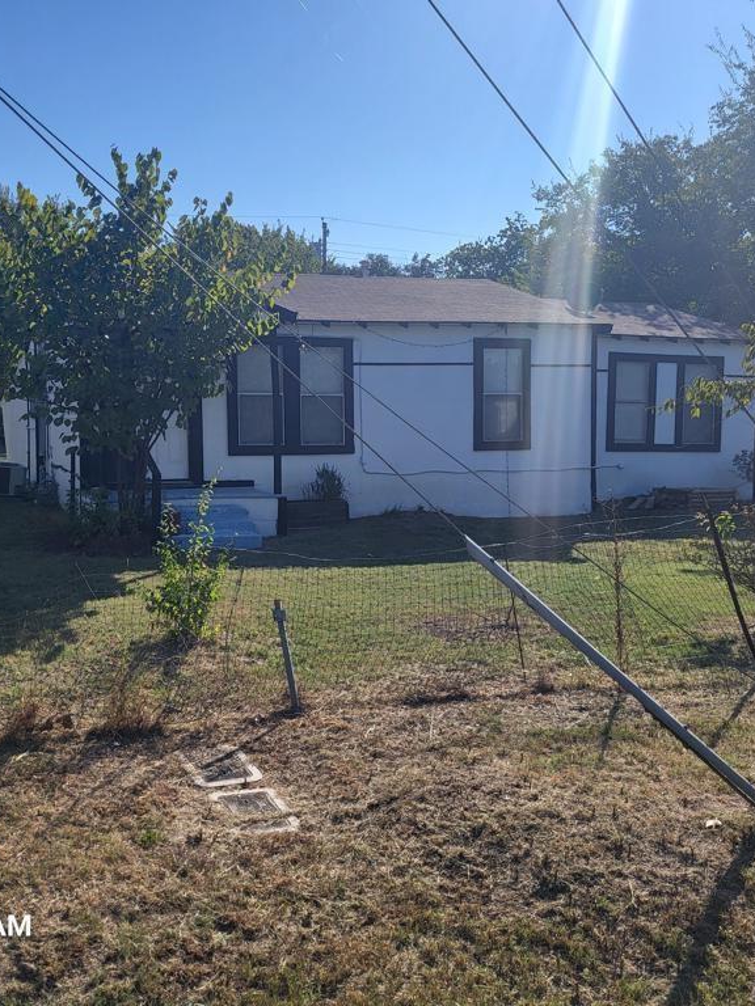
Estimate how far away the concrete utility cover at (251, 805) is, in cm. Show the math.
Opposite edges: (216, 801), (284, 803)
Physical span ≈ 33.2 cm
Apparent span = sqrt((284 - 216)^2 + (803 - 801)^2) = 68 px
Focal length ≈ 960 px
Distance = focal length * physical span / apparent span = 960 * 33.2 / 68 = 468.7 cm
